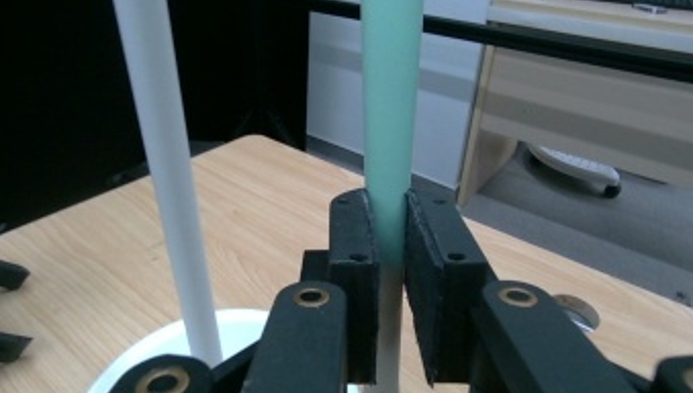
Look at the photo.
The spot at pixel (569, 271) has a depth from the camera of 0.492 m.
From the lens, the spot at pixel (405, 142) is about 0.092 m away.
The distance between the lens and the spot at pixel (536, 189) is 1.824 m.
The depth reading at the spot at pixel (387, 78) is 0.084 m.
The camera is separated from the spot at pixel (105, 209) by 0.551 m.
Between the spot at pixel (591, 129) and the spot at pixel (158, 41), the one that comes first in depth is the spot at pixel (158, 41).
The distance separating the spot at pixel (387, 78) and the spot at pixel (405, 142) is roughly 0.014 m.
